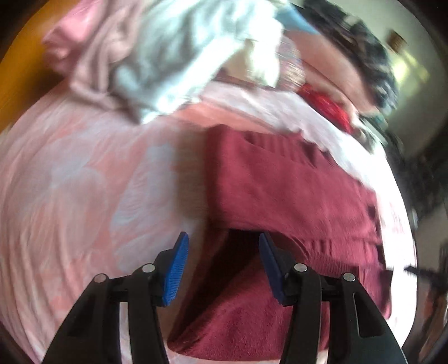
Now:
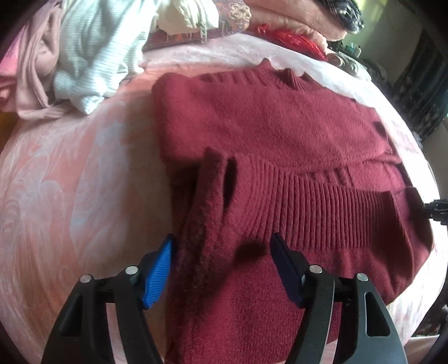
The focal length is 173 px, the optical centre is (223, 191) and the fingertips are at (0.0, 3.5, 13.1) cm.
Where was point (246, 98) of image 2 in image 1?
[276, 169]
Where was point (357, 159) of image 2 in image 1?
[342, 235]
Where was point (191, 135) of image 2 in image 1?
[232, 192]
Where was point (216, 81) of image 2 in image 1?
[258, 144]
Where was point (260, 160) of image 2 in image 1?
[273, 225]
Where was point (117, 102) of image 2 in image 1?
[171, 125]
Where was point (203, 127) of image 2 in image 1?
[241, 187]
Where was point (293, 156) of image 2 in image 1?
[294, 225]
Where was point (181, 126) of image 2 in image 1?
[227, 182]
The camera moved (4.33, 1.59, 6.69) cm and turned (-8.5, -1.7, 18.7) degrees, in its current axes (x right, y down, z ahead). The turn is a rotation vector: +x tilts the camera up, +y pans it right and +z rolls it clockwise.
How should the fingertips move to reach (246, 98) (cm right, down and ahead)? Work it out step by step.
Same point in image 1: (276, 169)
Lens distortion: too large to triangulate
Estimated depth ~ 19.9 cm
Right of the camera ~ 3.0 cm
Down from the camera ~ -11.9 cm
From the fingertips = (right, down, depth) - fingertips = (3.0, -11.9, 19.9) - (0.0, 3.5, 13.1) = (3.0, -15.4, 6.8) cm
If I closed now, would that point be between the fingertips? no
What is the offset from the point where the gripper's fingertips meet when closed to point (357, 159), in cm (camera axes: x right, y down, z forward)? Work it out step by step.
Same point in image 1: (342, 235)
Lens distortion: too large to triangulate
Estimated depth ~ 18.8 cm
Right of the camera ~ 19.2 cm
Down from the camera ~ -4.6 cm
From the fingertips = (right, down, depth) - fingertips = (19.2, -4.6, 18.8) - (0.0, 3.5, 13.1) = (19.2, -8.1, 5.7) cm
If I closed now, would that point be between the fingertips? no
